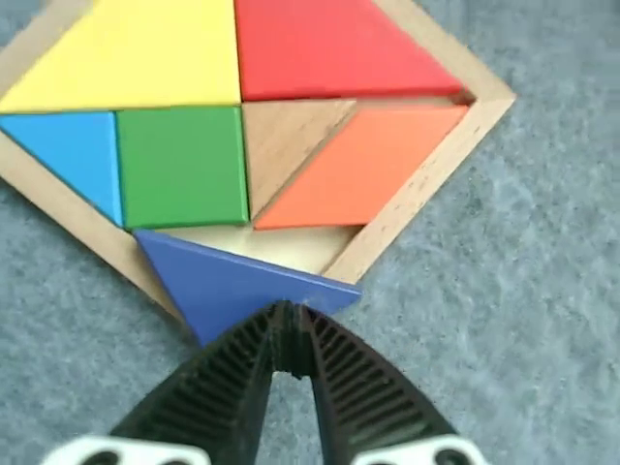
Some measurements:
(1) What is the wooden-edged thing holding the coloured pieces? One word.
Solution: Tray
(2) ok so the spot at (542,223) and the green square at (181,165), which one is further away from the camera in this shot
Reply in plain English.
Solution: The spot at (542,223) is further away.
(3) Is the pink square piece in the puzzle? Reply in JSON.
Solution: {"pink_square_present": false, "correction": "The square piece is green, not pink."}
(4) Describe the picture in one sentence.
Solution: A black gripper is at a dark blue triangle that sits partly over the edge of a wooden tray of colourful tangram pieces on a mottled grey surface.
(5) What depth does the camera see the square wooden tray at (426,173) at? Reply in plain English.
Solution: Roughly 136 millimetres from the viewpoint.
(6) Depth to the orange parallelogram at (358,160), please. Reply in plain English.
Solution: Close to 134 millimetres.
(7) Give the depth of the blue triangle at (234,285) relative to the camera. Reply in plain English.
Solution: It's 124 millimetres away.
